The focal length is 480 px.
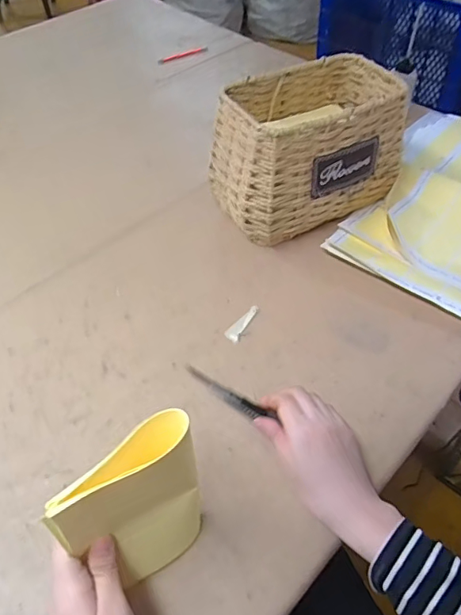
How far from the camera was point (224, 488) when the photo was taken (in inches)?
18.34

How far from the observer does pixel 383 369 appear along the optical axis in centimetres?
54.7

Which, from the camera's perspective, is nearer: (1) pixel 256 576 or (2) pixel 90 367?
(1) pixel 256 576

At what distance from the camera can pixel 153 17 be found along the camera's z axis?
3.797ft

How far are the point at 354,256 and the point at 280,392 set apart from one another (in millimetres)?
255

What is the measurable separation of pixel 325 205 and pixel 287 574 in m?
0.444

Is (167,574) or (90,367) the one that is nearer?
(167,574)

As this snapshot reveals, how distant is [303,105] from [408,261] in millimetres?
276

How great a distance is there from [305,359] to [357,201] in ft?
0.863

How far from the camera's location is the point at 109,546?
0.353 meters

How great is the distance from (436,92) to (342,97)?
151.5cm

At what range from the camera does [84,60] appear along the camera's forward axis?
40.76 inches

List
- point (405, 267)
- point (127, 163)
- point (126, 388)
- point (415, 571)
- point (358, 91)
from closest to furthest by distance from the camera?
1. point (415, 571)
2. point (126, 388)
3. point (405, 267)
4. point (358, 91)
5. point (127, 163)

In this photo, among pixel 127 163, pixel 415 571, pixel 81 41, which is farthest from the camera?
pixel 81 41

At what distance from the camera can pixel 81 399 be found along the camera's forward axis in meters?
0.523

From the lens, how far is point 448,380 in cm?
53.3

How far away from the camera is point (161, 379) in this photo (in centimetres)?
54.1

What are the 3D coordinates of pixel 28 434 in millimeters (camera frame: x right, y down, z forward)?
(-207, 130, 495)

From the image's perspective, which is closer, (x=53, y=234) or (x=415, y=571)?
(x=415, y=571)

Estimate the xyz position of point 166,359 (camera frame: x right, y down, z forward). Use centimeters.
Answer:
(-7.3, 6.0, 55.6)

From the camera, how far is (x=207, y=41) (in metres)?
1.067

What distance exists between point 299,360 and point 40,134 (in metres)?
0.626

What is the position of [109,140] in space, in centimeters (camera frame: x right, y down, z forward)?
(-21.2, -29.2, 84.7)
